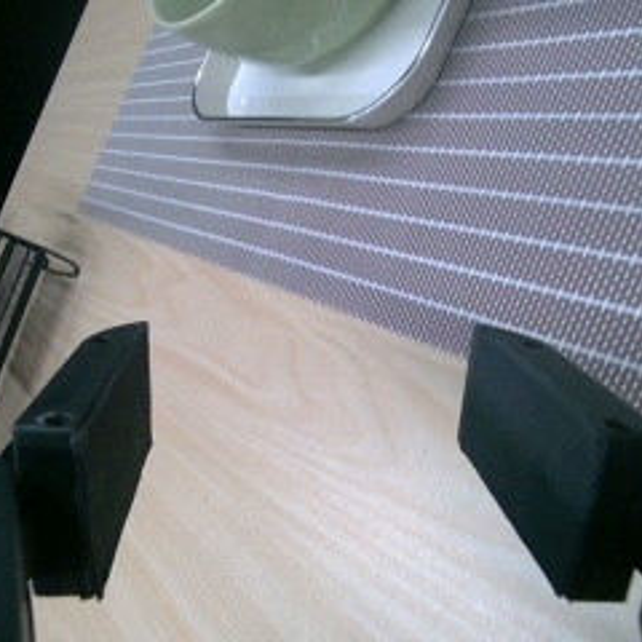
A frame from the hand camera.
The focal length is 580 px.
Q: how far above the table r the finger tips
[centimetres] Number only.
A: 7.7
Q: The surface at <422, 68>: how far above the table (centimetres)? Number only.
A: 1.5
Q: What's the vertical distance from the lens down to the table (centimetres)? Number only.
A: 15.6
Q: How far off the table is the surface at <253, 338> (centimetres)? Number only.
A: 0.0
